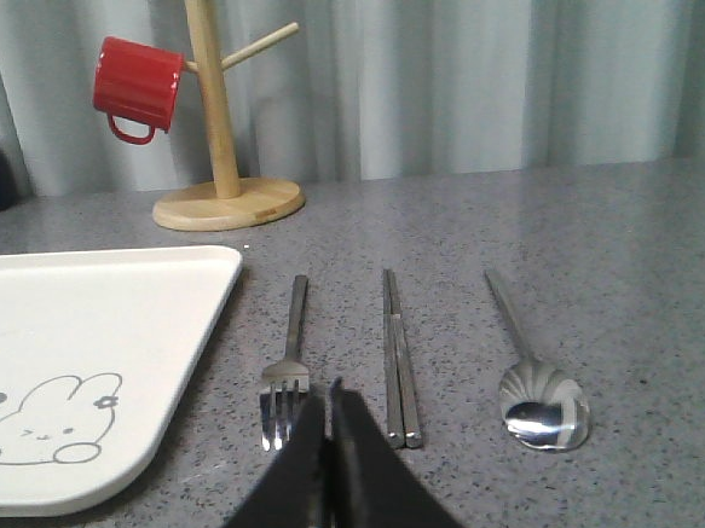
Input: What side-to-side motion aligns the claw with the tray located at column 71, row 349? Reply in plain English.
Output: My estimate is 5.9 inches to the left.
Input: how much left or right till im lined up with the handle located at column 496, row 280
Reply in plain English.
Output: Approximately 4.3 inches to the right.
Input: Is the fork located on the left relative to the gripper in this image?
Output: Yes
